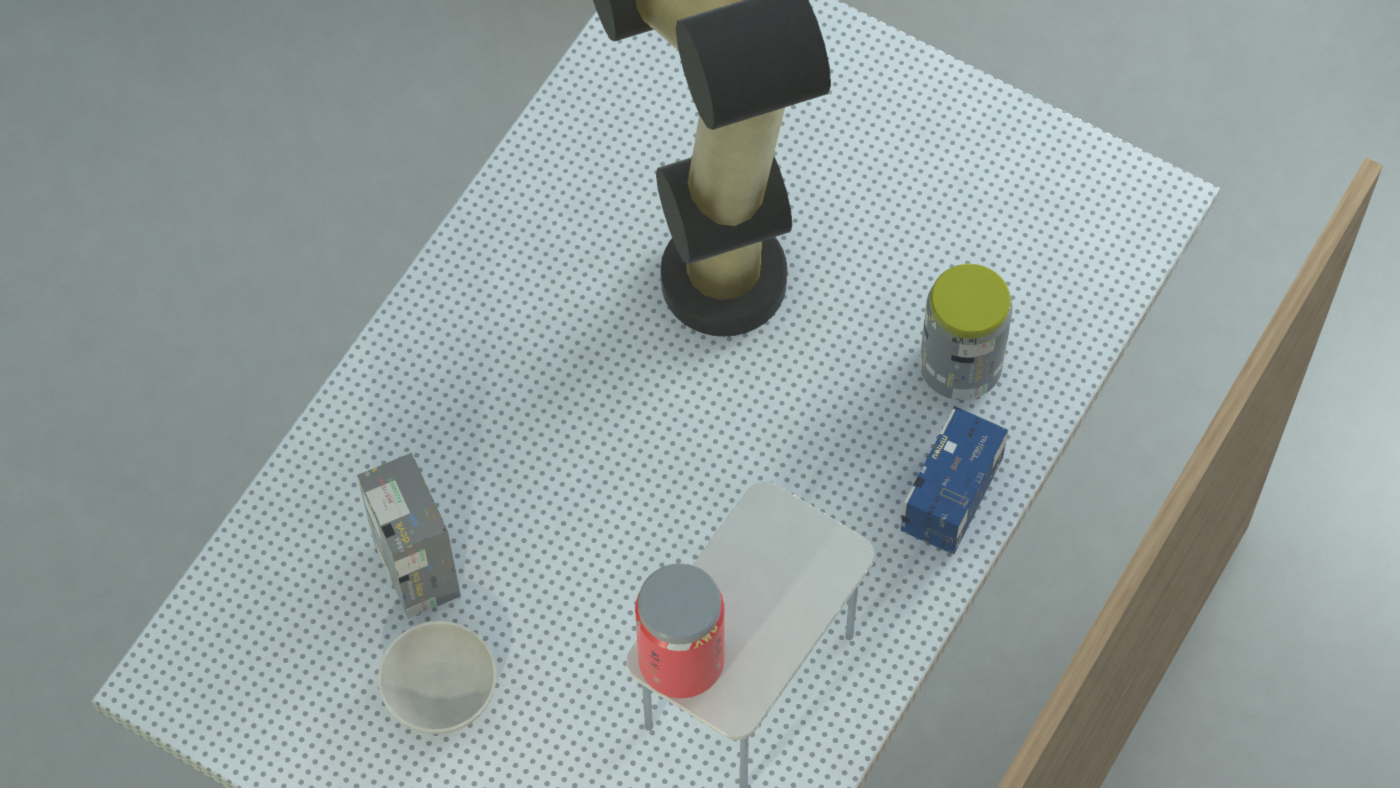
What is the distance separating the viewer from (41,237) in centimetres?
424.1

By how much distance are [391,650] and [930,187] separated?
0.801 metres

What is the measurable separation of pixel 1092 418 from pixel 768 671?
1.288 meters

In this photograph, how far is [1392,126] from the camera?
430.5 centimetres

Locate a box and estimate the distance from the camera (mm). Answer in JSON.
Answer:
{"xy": [953, 480], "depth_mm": 3151}

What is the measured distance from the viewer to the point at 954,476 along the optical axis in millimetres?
3153

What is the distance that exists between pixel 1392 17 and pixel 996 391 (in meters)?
1.404

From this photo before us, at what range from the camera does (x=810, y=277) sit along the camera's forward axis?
3.341 metres

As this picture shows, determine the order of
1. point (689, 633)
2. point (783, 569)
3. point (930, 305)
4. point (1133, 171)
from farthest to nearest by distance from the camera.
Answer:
point (1133, 171) → point (930, 305) → point (783, 569) → point (689, 633)

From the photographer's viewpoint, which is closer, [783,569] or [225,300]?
[783,569]

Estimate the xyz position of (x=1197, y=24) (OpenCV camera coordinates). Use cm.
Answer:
(71.1, -52.8, 438.3)

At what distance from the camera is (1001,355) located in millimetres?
3216

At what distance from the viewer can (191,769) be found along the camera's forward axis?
389.2cm

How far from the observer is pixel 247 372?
4.145 metres

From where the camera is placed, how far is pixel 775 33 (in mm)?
2751

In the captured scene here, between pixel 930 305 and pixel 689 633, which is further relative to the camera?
pixel 930 305

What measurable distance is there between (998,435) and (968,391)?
3.57 inches

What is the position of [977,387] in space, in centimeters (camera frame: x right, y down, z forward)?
(29.3, -0.7, 324.4)
